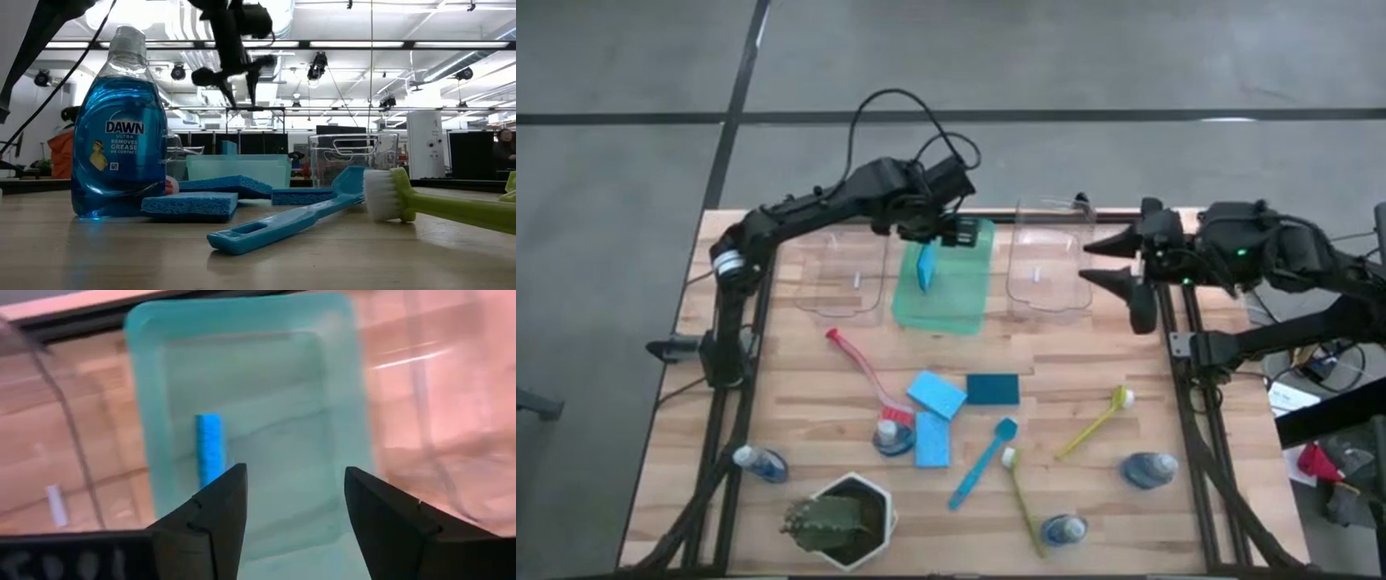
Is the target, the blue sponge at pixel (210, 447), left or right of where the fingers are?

left

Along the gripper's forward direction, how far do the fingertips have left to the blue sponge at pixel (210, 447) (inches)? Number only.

2.7

